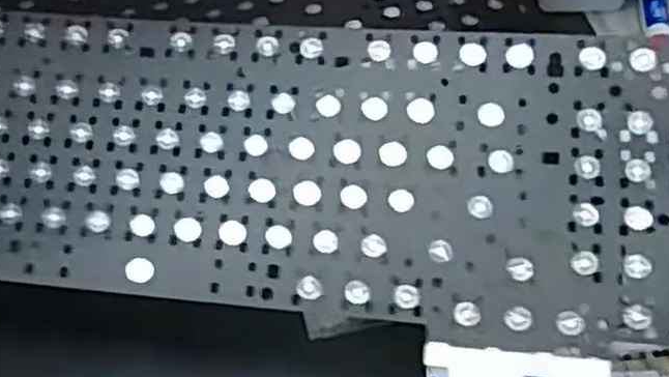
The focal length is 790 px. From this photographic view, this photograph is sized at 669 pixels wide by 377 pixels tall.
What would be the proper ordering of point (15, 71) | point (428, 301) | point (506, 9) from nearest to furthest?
point (428, 301)
point (15, 71)
point (506, 9)

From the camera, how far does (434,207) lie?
1.039 feet

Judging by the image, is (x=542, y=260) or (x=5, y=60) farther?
(x=5, y=60)

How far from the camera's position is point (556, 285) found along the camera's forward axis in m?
0.30

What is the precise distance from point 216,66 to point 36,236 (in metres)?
0.10

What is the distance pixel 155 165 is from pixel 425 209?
4.45 inches

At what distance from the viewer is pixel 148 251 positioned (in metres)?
0.32

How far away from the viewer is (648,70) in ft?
1.05

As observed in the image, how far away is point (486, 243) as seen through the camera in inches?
12.26

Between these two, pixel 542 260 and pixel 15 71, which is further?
pixel 15 71

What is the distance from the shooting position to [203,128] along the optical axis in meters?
0.33

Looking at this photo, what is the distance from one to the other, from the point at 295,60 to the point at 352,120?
0.119 feet

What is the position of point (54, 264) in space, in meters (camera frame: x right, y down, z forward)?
(-0.115, 0.031, 0.319)

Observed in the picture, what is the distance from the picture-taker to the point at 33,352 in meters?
0.38

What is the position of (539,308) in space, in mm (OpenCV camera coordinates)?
(77, 45, 303)

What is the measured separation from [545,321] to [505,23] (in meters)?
0.20

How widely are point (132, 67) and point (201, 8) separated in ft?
0.44

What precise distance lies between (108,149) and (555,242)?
0.19 metres

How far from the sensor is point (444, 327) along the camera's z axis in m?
0.30

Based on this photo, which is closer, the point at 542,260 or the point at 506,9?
the point at 542,260

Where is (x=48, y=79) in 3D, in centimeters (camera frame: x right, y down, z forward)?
(-12.6, -4.8, 34.4)

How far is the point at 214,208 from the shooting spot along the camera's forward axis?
1.061ft

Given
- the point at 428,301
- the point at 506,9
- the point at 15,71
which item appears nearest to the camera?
the point at 428,301
